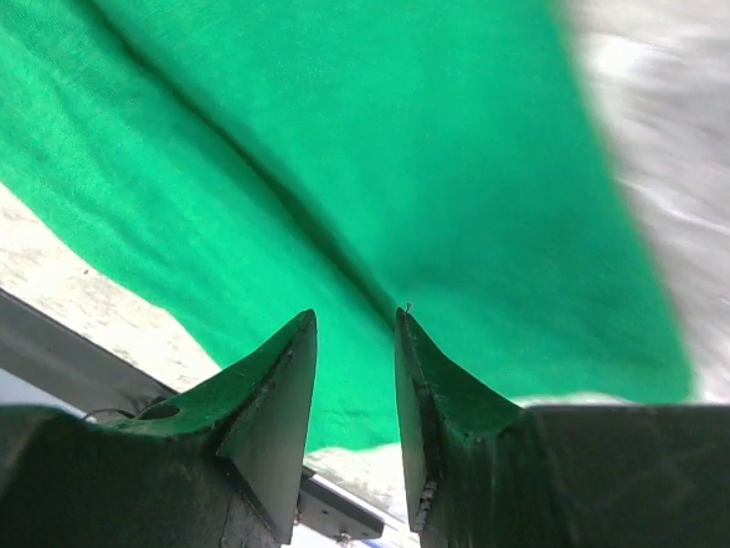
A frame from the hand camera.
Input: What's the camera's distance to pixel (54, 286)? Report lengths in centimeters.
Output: 25.4 cm
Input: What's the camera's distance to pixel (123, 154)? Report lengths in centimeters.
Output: 16.8 cm
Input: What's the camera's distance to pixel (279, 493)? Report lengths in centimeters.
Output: 10.1 cm
